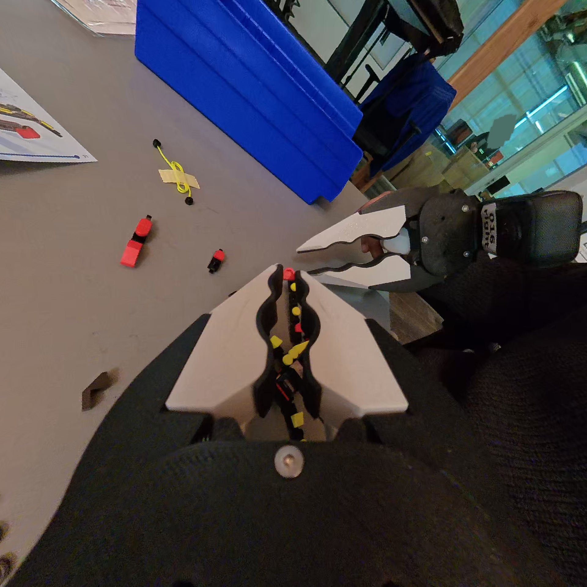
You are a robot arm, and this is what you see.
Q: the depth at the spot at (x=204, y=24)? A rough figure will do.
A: 24 centimeters
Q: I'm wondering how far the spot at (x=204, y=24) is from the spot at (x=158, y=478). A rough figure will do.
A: 37 centimeters
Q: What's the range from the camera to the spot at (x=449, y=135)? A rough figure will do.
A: 428 centimeters
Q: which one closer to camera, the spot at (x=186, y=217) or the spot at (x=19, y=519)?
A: the spot at (x=19, y=519)
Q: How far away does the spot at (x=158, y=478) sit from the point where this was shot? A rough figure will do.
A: 5 centimeters
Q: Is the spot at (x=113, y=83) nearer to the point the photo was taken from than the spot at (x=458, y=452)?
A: no
